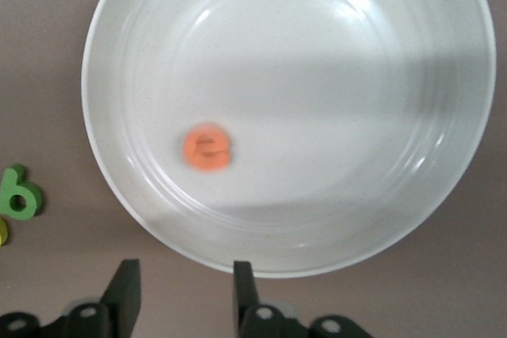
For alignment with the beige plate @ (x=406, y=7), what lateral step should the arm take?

right by 10.6cm

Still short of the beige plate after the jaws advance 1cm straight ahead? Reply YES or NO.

YES

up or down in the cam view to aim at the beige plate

up

